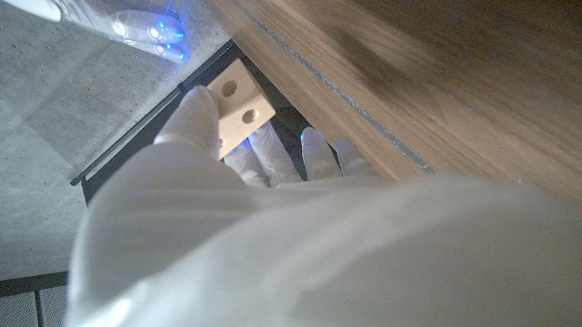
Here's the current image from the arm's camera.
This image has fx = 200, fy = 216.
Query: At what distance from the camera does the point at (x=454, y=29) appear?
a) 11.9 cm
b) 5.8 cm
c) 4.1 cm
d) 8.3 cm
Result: a) 11.9 cm
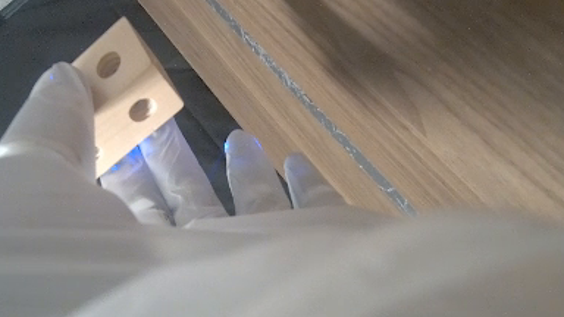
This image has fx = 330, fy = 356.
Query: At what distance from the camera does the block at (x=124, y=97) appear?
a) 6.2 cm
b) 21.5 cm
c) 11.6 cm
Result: c) 11.6 cm
